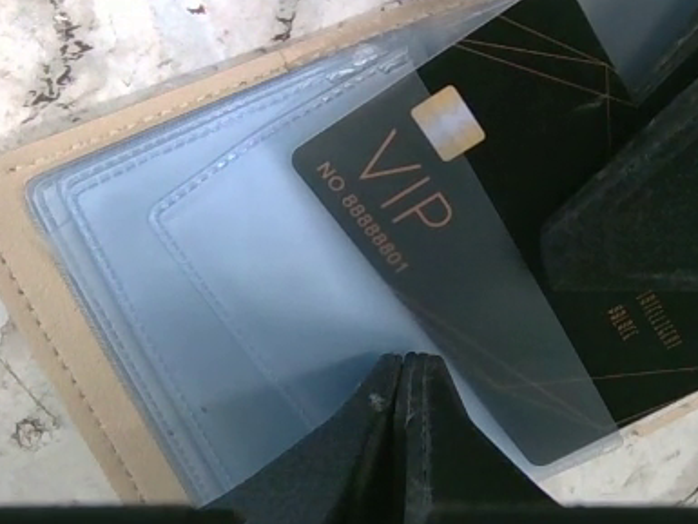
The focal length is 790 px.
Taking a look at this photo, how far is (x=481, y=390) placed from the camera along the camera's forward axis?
15.7 cm

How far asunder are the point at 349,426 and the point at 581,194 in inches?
2.14

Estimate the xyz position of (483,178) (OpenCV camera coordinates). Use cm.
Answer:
(2.4, -1.5, 13.9)

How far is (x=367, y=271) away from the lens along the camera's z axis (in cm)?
14.9

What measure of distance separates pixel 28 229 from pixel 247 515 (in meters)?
0.085

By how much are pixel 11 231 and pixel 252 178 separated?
0.135ft

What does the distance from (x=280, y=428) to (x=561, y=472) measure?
0.068m

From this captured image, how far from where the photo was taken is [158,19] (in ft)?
0.449

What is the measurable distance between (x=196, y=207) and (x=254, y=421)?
4.2 centimetres

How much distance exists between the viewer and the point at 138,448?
0.500 ft

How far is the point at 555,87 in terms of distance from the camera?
0.132m

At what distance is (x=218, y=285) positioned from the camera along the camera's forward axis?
0.478 ft

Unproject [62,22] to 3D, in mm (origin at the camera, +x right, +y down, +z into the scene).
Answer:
(-46, -39, 135)

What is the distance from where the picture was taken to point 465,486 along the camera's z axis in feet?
0.268

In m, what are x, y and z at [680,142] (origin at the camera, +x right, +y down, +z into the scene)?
(0.049, -0.018, 0.112)

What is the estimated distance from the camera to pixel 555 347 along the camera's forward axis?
151mm

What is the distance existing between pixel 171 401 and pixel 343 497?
0.078 meters

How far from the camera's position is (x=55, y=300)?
0.474 feet
